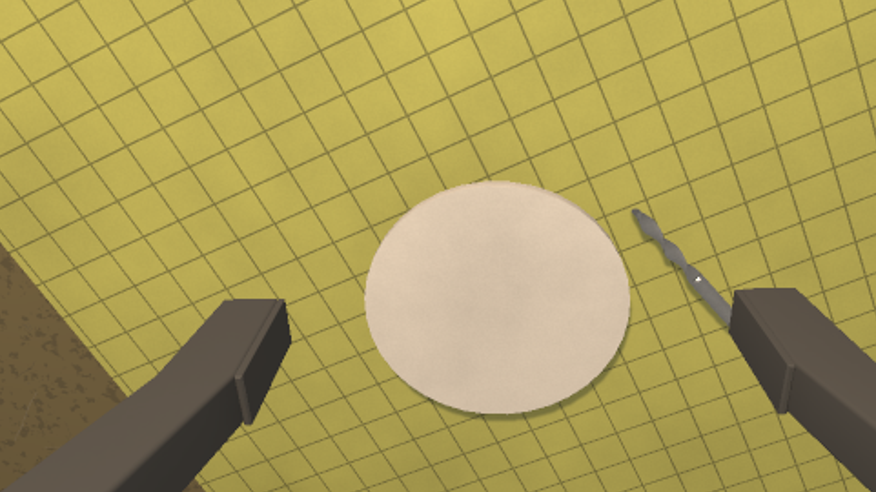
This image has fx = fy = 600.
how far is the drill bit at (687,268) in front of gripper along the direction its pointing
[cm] 7.9 cm
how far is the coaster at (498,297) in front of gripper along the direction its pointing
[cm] 8.1 cm
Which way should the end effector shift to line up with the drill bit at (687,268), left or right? Right
